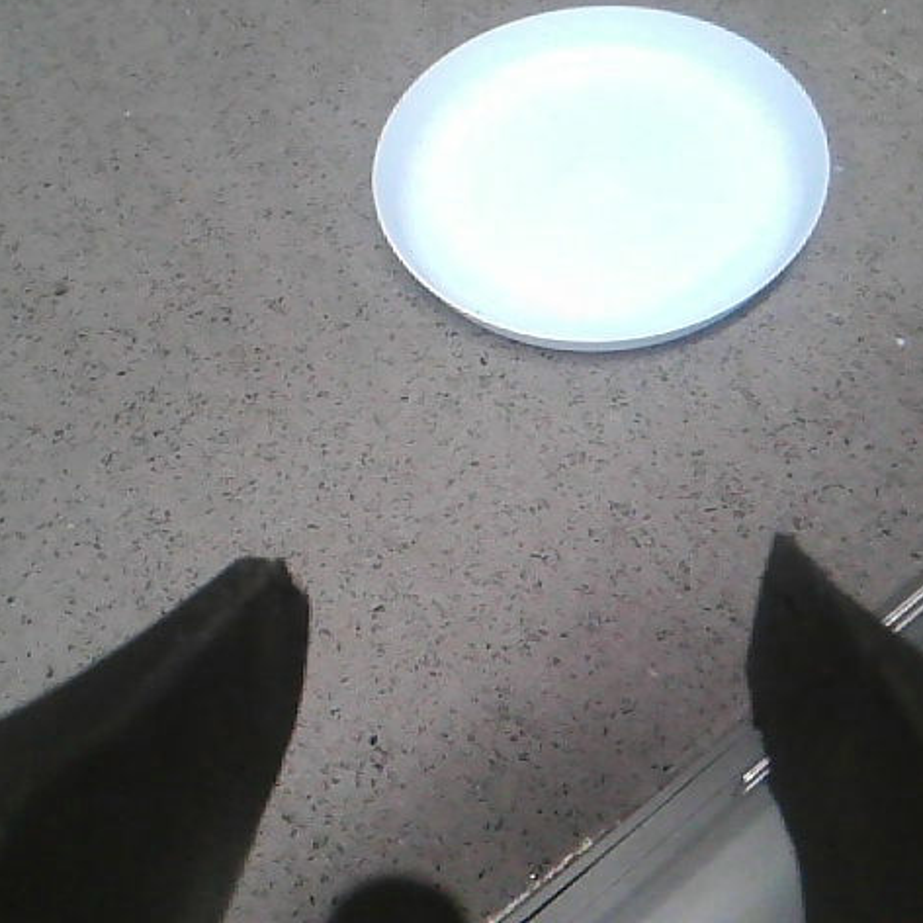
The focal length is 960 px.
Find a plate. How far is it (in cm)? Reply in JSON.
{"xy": [597, 178], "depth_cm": 40.5}
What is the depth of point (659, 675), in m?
0.301
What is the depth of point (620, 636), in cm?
30.9
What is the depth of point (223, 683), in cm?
9.4
